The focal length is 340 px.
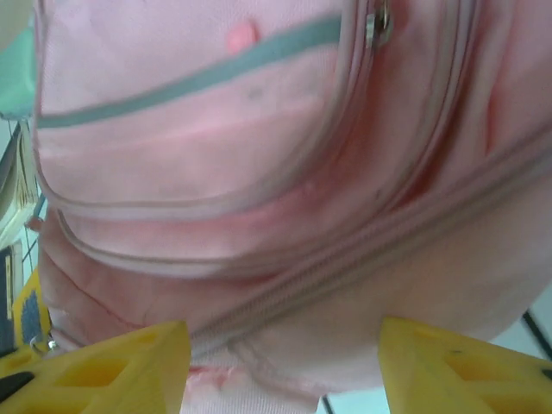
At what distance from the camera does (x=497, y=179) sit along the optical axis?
0.085 metres

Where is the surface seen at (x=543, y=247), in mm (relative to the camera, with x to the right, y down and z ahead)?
(71, 10, 89)

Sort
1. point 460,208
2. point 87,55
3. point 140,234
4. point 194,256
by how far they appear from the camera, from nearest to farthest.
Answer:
point 460,208, point 194,256, point 140,234, point 87,55

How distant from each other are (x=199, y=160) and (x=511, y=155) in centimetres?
10.9

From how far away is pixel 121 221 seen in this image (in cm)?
17.0

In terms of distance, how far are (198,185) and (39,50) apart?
0.175 metres

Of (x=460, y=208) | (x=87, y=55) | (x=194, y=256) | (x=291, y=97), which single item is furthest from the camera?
(x=87, y=55)

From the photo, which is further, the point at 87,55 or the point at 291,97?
the point at 87,55

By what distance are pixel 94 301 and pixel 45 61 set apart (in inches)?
6.35

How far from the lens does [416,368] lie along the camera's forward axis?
6.8 centimetres

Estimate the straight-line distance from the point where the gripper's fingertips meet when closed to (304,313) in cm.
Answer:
1.3

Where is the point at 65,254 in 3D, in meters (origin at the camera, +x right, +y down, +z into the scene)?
(-0.117, 0.025, 0.188)

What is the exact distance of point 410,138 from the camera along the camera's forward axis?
0.325ft

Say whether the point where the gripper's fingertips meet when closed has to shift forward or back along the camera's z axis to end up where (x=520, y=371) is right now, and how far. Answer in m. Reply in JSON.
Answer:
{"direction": "back", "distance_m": 0.031}

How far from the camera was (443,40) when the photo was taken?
9.6 cm

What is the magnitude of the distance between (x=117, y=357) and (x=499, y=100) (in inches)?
4.52

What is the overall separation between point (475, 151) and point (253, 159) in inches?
2.82

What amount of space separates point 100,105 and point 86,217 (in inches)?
2.51

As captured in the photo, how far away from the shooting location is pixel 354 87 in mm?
105

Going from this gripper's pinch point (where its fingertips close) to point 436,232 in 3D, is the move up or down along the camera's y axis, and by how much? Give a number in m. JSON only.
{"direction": "up", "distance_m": 0.029}

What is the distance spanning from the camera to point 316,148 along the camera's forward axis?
4.36 inches

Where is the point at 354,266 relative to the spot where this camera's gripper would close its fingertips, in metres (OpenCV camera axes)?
(0.020, -0.019, 0.002)

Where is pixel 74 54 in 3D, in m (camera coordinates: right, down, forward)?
(-0.123, -0.095, 0.206)

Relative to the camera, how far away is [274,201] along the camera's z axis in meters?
0.126

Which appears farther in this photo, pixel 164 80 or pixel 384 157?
pixel 164 80

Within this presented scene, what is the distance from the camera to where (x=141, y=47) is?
0.175m

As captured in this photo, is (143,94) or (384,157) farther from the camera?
(143,94)
